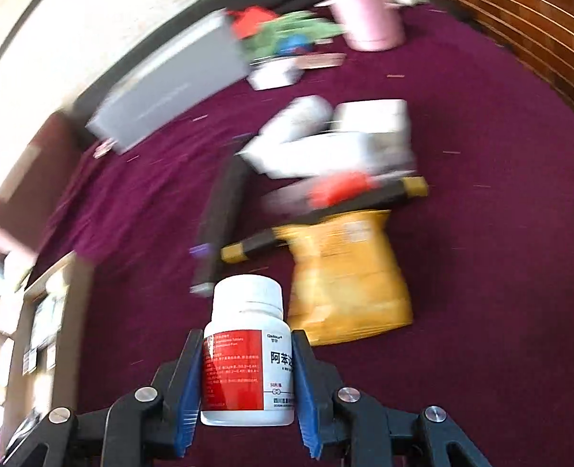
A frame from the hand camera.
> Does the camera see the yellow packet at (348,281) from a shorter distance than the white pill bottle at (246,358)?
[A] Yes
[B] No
[B]
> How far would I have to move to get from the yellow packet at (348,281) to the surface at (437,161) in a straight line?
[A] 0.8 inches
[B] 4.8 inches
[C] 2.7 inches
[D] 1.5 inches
[B]
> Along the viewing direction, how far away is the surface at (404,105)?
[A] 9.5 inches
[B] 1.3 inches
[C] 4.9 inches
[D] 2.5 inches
[A]
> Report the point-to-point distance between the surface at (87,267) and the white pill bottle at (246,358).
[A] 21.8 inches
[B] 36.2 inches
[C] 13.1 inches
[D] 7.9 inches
[C]
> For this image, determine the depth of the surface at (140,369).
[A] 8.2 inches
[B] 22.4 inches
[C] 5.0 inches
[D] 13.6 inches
[A]
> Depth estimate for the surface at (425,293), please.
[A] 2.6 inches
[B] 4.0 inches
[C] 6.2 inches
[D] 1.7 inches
[C]
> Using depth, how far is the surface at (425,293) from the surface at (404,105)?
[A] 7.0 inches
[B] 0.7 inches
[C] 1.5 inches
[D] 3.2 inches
[A]
